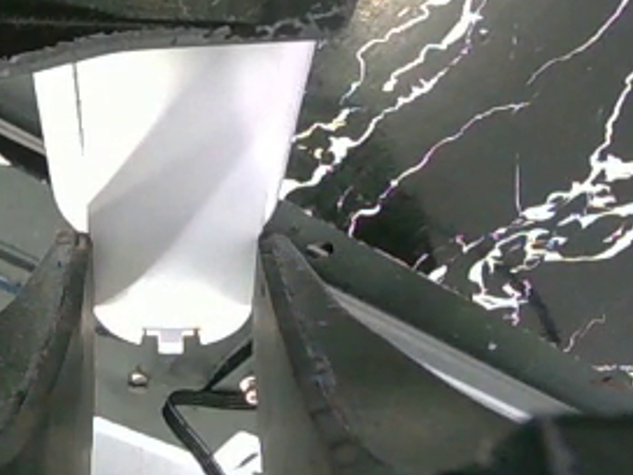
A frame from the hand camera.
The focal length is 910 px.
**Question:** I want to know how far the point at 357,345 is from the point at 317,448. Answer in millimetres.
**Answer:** 25 millimetres

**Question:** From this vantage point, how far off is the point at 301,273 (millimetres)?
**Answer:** 123 millimetres

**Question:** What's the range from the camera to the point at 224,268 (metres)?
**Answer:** 0.149 metres

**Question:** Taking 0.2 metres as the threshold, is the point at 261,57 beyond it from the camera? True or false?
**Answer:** false

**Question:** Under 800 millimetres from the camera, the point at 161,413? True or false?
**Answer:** true

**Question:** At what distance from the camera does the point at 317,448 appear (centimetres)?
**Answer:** 7.4 centimetres

